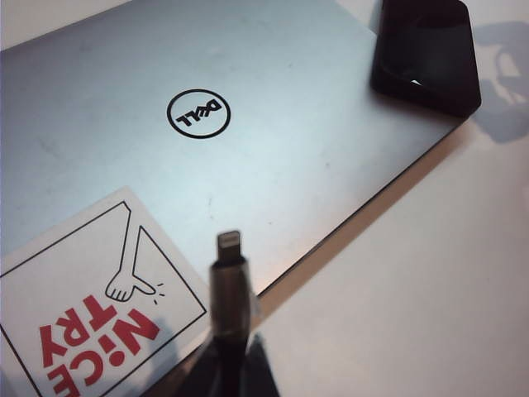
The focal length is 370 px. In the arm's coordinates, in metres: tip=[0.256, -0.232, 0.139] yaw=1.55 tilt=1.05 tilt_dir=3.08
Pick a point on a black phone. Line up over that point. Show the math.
Black phone: pixel (425, 66)
Spot straight below the gripper: (233, 385)
Offset right in the image ≈ 0.128 m
Offset up in the image ≈ 0.215 m
Image right, in the arm's axes = (cos(yaw), sin(yaw)) = (cos(1.55), sin(1.55)) = (0.021, 1.000)
Image up, in the arm's axes = (-sin(yaw), cos(yaw)) = (-1.000, 0.021)
Move = offset right * image right + offset up * image up = 0.128 * (0.021, 1.000) + 0.215 * (-1.000, 0.021) = (-0.212, 0.133) m
Goal = tip + move = (0.256, -0.232) + (-0.212, 0.133) = (0.044, -0.099) m
Distance to move = sqrt((-0.212)^2 + 0.133^2) = 0.250 m
Lined up to begin with (within 0.02 m)? 0.250 >= 0.02, so no
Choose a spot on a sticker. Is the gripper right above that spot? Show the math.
Sticker: pixel (103, 302)
Spot straight below the gripper: (233, 385)
Offset right in the image ≈ -0.065 m
Offset up in the image ≈ 0.035 m
Image right, in the arm's axes = (cos(yaw), sin(yaw)) = (cos(1.55), sin(1.55)) = (0.021, 1.000)
Image up, in the arm's axes = (-sin(yaw), cos(yaw)) = (-1.000, 0.021)
Move = offset right * image right + offset up * image up = -0.065 * (0.021, 1.000) + 0.035 * (-1.000, 0.021) = (-0.036, -0.064) m
Goal = tip + move = (0.256, -0.232) + (-0.036, -0.064) = (0.220, -0.296) m
Distance to move = sqrt((-0.036)^2 + (-0.064)^2) = 0.073 m
Lined up (within 0.02 m)? 0.073 >= 0.02, so no
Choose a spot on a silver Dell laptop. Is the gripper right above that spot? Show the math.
Silver Dell laptop: pixel (234, 111)
Spot straight below the gripper: (233, 385)
Offset right in the image ≈ -0.010 m
Offset up in the image ≈ 0.161 m
Image right, in the arm's axes = (cos(yaw), sin(yaw)) = (cos(1.55), sin(1.55)) = (0.021, 1.000)
Image up, in the arm's axes = (-sin(yaw), cos(yaw)) = (-1.000, 0.021)
Move = offset right * image right + offset up * image up = -0.010 * (0.021, 1.000) + 0.161 * (-1.000, 0.021) = (-0.161, -0.007) m
Goal = tip + move = (0.256, -0.232) + (-0.161, -0.007) = (0.095, -0.239) m
Distance to move = sqrt((-0.161)^2 + (-0.007)^2) = 0.161 m
Lined up (within 0.02 m)? 0.161 >= 0.02, so no
